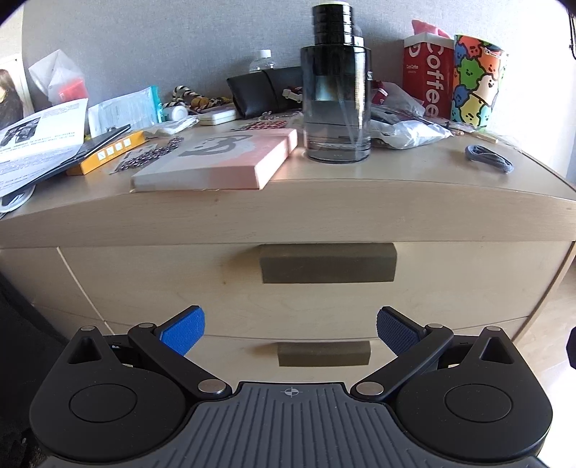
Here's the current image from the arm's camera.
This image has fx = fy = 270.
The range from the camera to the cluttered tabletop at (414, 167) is 17.0 cm.
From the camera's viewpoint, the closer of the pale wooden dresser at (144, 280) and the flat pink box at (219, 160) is the flat pink box.
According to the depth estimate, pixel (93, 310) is 26.4 cm from the camera.
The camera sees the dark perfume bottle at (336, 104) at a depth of 15.7 cm.
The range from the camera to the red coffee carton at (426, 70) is 31.1 cm.
